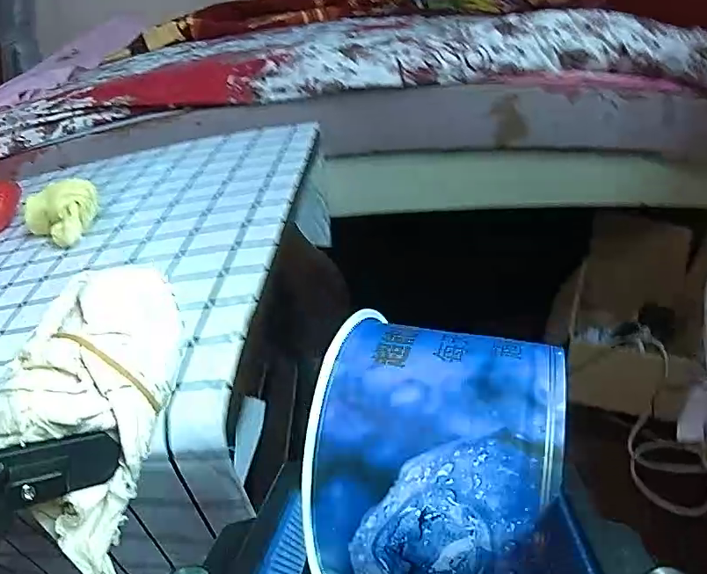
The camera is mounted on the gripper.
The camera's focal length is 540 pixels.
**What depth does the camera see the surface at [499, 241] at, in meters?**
1.062 m

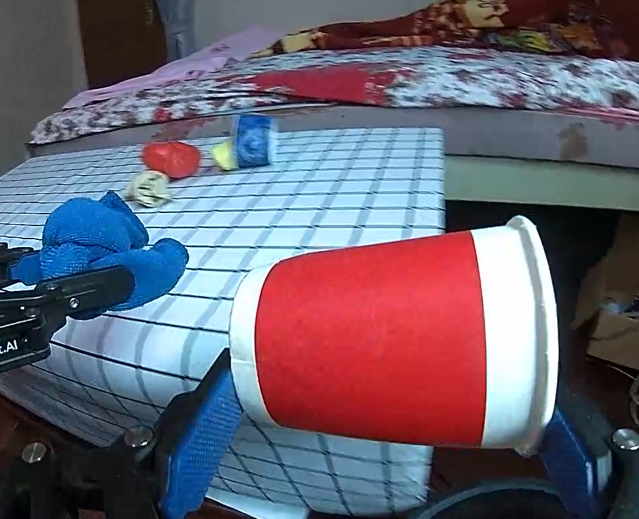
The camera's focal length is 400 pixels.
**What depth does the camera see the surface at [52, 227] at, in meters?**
0.178 m

